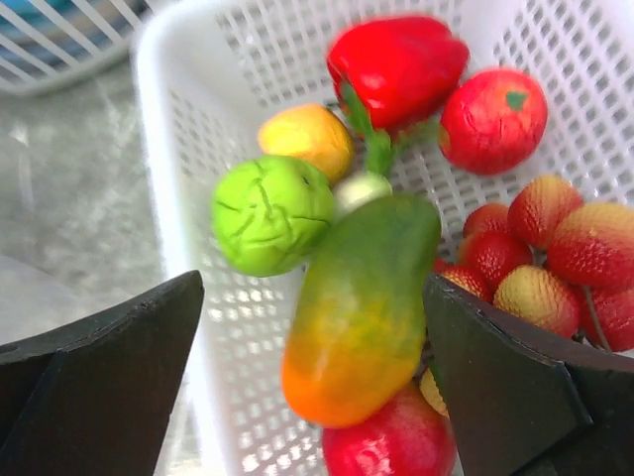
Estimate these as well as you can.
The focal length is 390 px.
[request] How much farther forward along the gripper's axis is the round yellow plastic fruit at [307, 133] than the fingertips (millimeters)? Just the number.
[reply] 127
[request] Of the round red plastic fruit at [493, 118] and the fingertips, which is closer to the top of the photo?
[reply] The round red plastic fruit at [493, 118]
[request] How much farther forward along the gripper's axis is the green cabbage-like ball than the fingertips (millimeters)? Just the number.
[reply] 57
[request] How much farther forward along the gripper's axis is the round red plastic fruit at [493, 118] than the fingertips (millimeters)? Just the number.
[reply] 119
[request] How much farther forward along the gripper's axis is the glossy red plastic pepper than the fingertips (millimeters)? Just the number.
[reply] 156
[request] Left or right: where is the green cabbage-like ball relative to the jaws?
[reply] left
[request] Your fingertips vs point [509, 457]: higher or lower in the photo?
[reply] Higher
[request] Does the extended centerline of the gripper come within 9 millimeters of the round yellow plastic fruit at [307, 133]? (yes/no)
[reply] No
